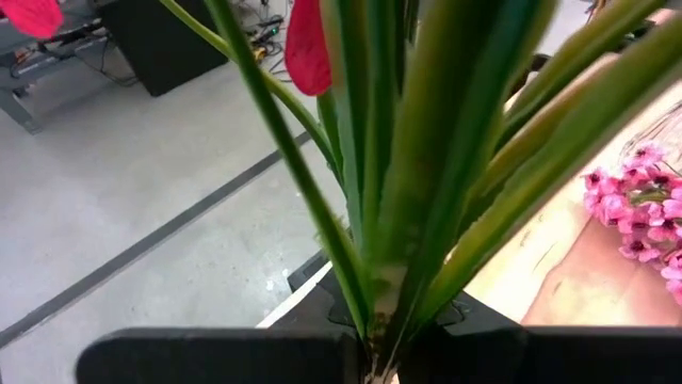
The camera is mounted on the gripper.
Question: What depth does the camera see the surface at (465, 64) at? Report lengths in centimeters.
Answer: Roughly 5.3 cm from the viewpoint.

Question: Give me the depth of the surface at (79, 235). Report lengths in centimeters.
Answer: The depth is 157.4 cm.

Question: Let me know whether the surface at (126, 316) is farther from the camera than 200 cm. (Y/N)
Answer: N

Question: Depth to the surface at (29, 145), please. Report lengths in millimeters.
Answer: 2076 mm.

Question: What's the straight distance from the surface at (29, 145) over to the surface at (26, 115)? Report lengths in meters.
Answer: Roughly 0.230 m.

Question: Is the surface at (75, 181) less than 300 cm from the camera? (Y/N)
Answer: Y

